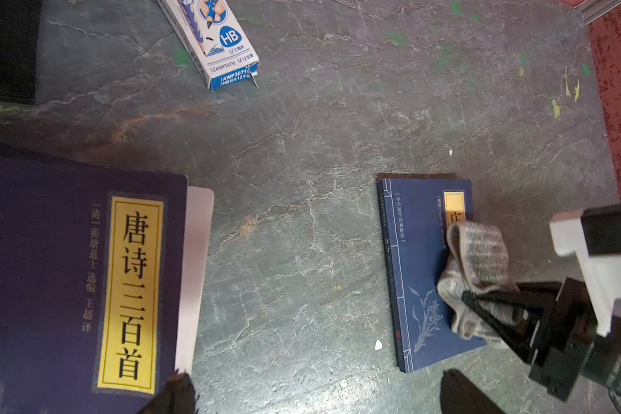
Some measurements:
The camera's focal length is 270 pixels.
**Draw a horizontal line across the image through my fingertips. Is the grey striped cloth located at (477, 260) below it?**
No

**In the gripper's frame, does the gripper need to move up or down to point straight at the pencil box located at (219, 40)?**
up

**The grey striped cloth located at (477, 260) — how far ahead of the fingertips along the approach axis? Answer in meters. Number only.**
0.182

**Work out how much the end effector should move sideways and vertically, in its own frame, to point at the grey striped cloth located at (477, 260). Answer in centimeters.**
17.0 right / 6.7 down

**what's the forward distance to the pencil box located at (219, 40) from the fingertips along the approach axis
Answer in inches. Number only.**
8.2

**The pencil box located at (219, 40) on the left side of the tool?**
Yes

